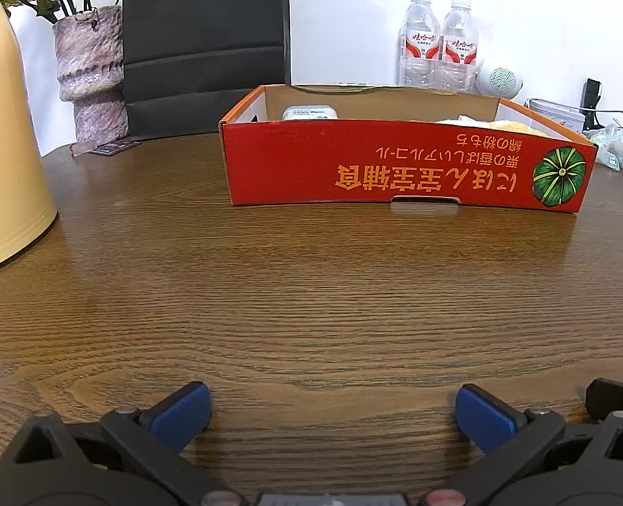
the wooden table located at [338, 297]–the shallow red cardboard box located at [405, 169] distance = 0.134 m.
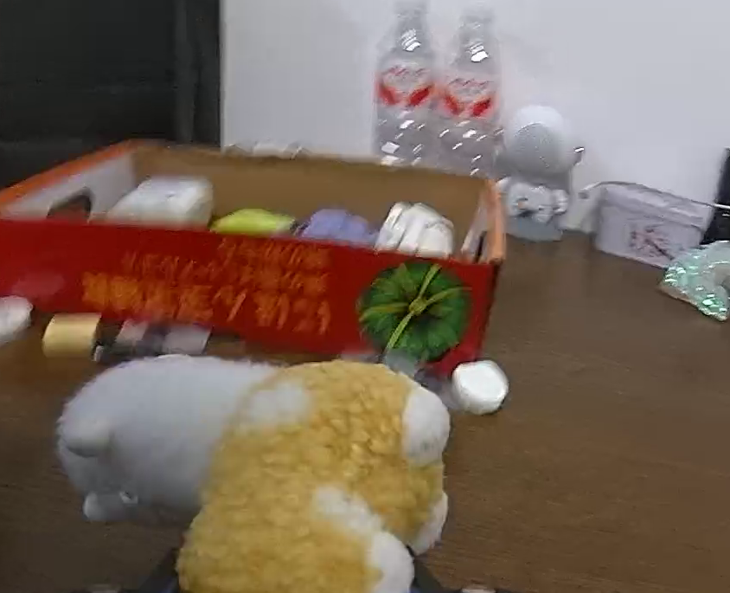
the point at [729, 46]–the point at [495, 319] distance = 0.457 m.
